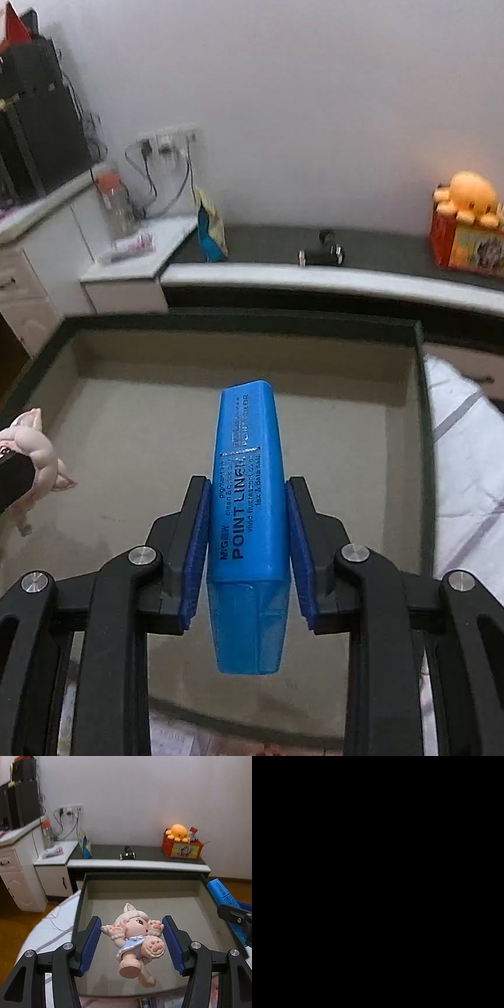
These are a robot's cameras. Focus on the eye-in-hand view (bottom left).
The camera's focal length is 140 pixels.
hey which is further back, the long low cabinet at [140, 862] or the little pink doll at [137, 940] long low cabinet
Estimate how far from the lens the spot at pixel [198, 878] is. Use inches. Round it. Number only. 12
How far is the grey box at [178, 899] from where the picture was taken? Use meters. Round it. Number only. 0.31
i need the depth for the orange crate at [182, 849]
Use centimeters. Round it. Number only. 107
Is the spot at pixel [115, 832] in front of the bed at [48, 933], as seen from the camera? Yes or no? no
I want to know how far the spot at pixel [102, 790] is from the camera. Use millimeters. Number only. 951
